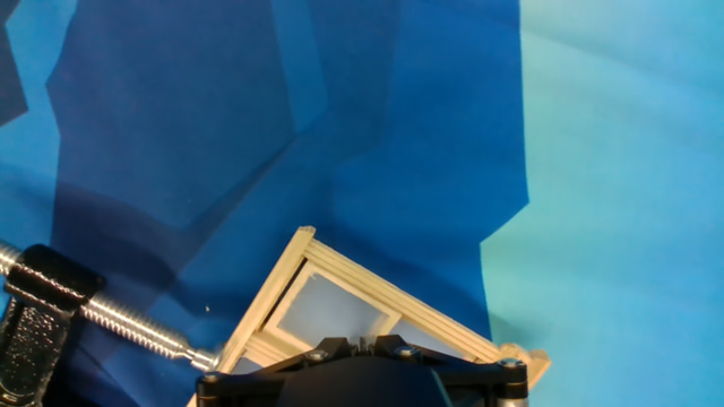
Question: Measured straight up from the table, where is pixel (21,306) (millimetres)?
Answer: approx. 24 millimetres

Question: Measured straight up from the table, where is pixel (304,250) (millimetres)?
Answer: approx. 16 millimetres

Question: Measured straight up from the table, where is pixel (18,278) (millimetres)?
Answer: approx. 31 millimetres

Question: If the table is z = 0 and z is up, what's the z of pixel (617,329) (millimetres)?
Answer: approx. 0 millimetres

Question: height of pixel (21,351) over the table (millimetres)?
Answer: approx. 22 millimetres

